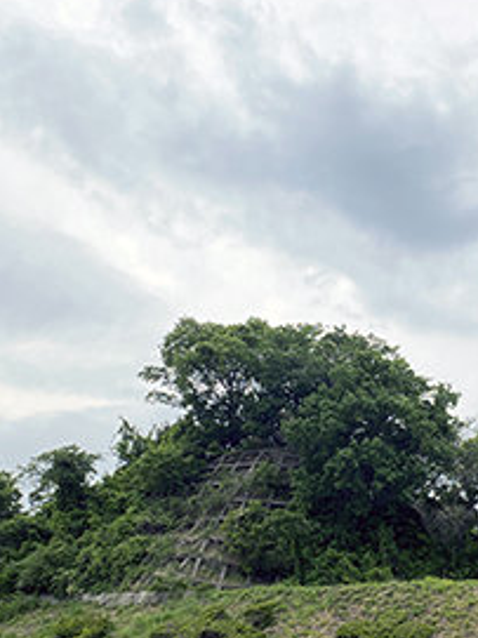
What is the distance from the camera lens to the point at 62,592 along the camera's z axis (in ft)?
159

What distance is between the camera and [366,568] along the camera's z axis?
149 feet

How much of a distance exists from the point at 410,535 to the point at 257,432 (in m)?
12.7

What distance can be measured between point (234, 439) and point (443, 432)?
1400 centimetres

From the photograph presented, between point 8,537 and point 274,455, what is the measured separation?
612 inches

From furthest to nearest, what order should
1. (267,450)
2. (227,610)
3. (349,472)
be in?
(267,450)
(349,472)
(227,610)

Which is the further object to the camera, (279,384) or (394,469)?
(279,384)

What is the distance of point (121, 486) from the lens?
59348 millimetres

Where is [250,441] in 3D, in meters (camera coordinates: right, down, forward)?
(0.76, 7.52, 59.39)

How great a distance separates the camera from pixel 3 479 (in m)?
62.4

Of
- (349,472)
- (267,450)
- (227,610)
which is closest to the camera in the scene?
(227,610)

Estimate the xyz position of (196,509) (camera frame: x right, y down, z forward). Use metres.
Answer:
(-2.25, 10.43, 53.29)

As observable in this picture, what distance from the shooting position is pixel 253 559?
4673 centimetres

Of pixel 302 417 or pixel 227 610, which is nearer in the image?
pixel 227 610

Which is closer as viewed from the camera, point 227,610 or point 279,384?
point 227,610

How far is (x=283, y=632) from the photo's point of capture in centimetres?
3614

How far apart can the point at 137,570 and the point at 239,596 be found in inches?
328

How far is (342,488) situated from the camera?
4894 cm

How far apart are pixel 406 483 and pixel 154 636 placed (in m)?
17.0

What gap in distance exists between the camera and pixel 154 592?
4469cm

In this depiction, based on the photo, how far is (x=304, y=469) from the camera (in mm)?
51268

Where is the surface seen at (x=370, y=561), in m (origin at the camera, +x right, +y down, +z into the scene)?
(6.31, 11.67, 46.26)

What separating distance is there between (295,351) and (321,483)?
1253cm
